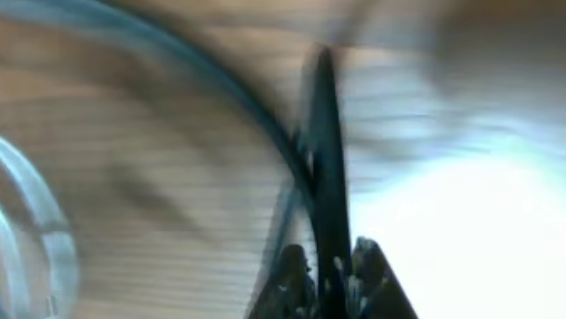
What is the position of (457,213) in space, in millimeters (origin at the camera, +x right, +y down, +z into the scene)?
(45, 14, 140)

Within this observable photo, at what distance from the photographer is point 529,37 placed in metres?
0.12

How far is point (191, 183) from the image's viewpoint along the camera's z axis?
179 millimetres

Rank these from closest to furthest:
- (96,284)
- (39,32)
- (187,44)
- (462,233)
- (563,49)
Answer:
1. (563,49)
2. (462,233)
3. (187,44)
4. (39,32)
5. (96,284)

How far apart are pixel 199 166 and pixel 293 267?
0.09 metres

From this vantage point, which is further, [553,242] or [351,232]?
[351,232]

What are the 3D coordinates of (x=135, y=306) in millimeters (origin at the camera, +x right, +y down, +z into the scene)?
(-53, 53, 211)

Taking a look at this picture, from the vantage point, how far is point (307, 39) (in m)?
0.14

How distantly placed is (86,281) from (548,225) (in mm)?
167

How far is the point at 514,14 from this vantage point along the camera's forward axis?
0.12 meters

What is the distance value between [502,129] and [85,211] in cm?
15.0

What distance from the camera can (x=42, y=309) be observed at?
0.774 ft

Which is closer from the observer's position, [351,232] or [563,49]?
[563,49]

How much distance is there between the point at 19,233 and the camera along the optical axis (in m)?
0.23

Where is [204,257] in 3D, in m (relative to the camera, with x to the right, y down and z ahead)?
(-0.025, 0.032, 0.187)

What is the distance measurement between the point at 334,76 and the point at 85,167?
0.10 meters

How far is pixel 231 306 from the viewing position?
0.19m

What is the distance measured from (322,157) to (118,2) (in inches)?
3.16

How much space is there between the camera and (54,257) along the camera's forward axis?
223 mm

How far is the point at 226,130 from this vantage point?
6.55 inches

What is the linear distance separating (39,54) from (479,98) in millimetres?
148

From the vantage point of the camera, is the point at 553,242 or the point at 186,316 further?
the point at 186,316

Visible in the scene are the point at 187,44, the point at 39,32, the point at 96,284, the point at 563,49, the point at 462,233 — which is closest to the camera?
the point at 563,49
